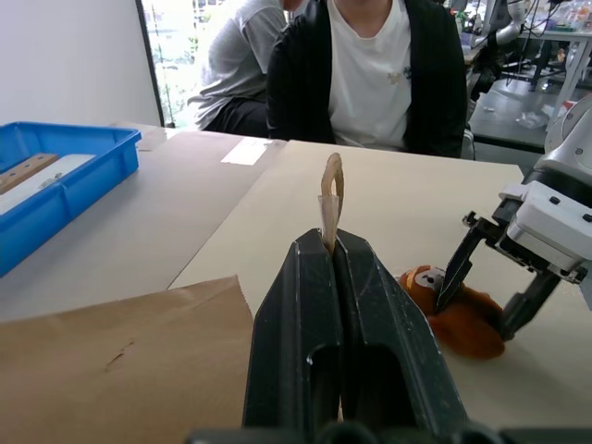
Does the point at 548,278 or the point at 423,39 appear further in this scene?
the point at 423,39

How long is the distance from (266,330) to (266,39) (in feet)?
4.05

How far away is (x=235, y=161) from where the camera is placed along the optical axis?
63.1cm

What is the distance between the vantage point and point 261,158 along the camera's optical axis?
64.4cm

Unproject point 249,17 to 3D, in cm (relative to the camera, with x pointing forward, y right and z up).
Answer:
(112.2, -14.3, 64.2)

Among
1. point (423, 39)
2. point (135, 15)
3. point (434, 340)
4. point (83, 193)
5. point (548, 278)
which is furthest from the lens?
point (135, 15)

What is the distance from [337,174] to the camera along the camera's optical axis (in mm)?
105

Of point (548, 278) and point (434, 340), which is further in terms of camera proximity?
point (548, 278)

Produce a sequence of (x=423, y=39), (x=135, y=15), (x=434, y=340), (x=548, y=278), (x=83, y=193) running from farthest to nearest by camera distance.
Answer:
(x=135, y=15) → (x=423, y=39) → (x=83, y=193) → (x=548, y=278) → (x=434, y=340)

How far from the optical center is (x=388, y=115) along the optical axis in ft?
2.91

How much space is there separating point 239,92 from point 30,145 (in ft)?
2.69

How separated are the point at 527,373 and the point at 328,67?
763 millimetres

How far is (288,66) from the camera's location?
0.88m

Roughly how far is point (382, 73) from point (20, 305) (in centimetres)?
80.9

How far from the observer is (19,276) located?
0.38m

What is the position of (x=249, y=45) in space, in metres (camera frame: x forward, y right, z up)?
(1.206, -0.153, 0.593)

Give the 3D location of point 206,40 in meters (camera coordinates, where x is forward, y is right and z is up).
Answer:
(1.256, -0.307, 0.638)

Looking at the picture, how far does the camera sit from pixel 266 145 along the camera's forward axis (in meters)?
0.70

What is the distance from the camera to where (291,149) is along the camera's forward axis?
685 millimetres

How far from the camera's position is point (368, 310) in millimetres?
63

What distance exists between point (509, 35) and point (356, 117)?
0.96 metres

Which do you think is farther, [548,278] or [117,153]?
[117,153]

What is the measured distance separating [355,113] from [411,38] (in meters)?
0.20
